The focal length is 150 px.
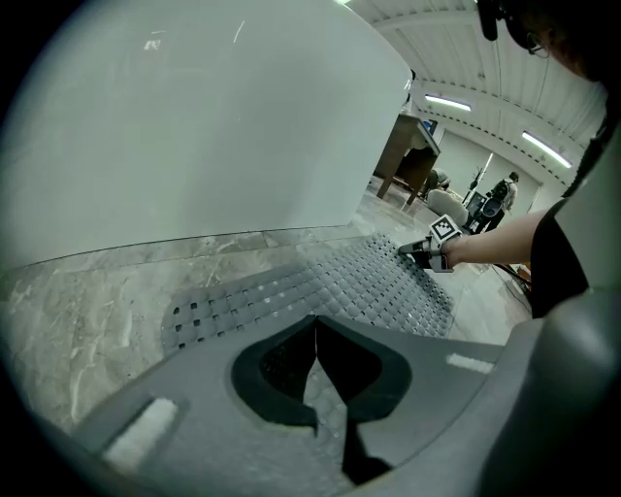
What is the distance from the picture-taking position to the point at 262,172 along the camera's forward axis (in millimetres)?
283

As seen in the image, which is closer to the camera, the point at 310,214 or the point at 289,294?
the point at 289,294

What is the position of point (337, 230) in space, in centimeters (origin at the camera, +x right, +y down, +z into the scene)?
(8.3, -5.1, 49.9)

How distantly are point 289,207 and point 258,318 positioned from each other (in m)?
0.276

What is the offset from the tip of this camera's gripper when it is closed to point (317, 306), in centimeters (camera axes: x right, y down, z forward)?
(0.0, 5.6, 14.2)

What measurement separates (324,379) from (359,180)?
51.1 centimetres

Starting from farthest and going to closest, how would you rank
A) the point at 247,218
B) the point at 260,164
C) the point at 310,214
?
the point at 310,214 → the point at 247,218 → the point at 260,164

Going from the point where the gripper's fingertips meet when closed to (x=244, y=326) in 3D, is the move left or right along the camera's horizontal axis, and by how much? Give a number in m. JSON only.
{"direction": "left", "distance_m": 0.109}

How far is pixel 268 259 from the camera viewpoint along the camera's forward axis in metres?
0.310

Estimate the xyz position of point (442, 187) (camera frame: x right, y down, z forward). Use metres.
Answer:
(3.479, -1.544, 3.027)

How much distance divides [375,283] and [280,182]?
1.086ft

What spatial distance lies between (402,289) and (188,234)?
540 mm

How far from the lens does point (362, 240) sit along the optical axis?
0.501 metres

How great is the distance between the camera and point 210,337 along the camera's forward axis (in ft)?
0.513

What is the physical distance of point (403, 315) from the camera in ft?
0.911

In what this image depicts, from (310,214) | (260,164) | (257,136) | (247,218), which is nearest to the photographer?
(257,136)

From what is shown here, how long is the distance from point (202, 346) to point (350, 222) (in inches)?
22.89

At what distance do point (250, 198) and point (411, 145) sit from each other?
1686 mm

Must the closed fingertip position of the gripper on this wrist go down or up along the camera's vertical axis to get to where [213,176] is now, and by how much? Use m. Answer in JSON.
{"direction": "up", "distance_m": 0.187}

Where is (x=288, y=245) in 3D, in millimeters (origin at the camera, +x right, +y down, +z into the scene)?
(-62, 0, 368)

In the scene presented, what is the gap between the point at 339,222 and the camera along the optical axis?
522 mm

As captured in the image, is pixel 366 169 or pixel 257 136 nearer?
pixel 257 136

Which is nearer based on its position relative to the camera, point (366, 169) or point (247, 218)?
point (247, 218)

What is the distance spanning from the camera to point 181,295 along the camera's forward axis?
185 mm

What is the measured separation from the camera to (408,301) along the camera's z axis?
31.7cm

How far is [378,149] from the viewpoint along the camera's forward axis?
39.9cm

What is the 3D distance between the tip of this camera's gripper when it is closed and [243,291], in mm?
177
